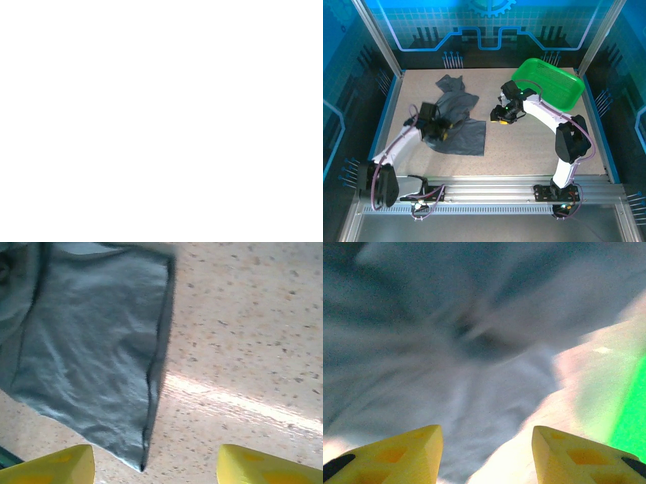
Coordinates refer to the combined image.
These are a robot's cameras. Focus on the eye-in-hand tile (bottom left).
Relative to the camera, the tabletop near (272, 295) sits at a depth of 0.160m.
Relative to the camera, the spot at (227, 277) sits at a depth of 0.169m.
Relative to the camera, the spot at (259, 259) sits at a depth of 0.157m.
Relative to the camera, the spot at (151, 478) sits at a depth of 0.264m.
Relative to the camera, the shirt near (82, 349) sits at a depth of 0.250m.
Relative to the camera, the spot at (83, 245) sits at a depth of 0.210m.
